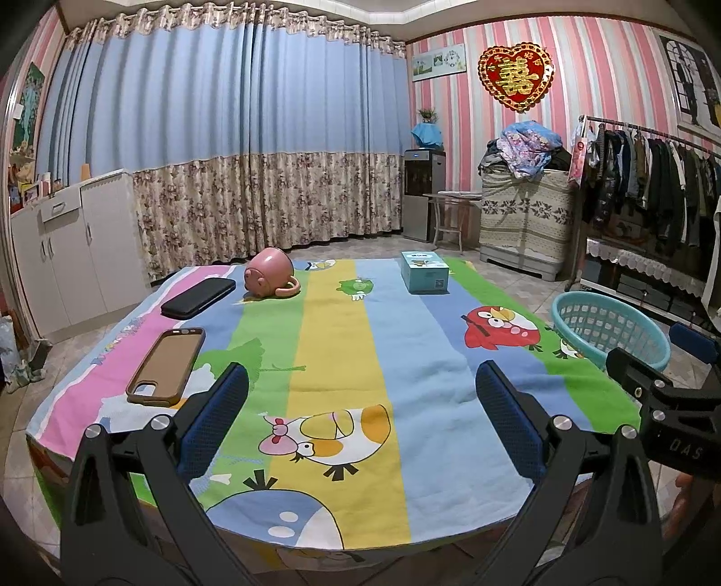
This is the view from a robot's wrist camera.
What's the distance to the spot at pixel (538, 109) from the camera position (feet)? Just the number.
5.8
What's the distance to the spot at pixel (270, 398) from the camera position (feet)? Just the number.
0.8
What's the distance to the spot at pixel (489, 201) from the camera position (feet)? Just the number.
6.9
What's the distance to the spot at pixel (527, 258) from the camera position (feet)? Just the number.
6.3
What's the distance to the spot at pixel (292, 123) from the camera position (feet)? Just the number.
7.3
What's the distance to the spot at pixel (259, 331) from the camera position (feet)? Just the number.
1.2
